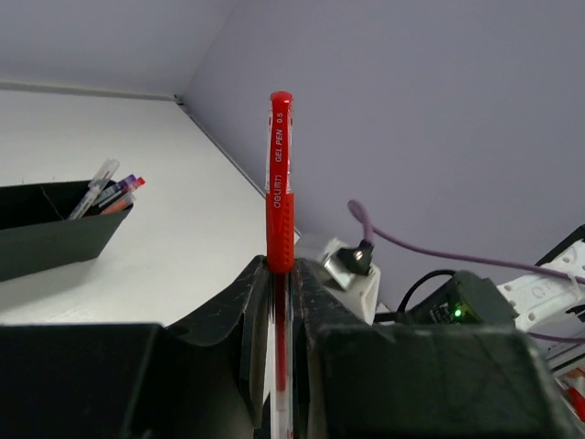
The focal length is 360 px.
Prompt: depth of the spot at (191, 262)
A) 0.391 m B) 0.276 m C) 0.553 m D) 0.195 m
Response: C

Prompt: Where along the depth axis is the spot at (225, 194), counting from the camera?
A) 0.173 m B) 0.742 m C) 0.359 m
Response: B

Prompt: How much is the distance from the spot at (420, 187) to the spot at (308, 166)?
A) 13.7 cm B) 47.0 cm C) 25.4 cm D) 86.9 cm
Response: C

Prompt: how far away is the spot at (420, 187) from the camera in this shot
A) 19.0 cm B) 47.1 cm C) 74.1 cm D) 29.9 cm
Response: C

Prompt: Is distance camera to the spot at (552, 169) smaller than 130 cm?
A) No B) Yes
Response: B

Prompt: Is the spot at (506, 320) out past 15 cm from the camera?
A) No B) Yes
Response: B

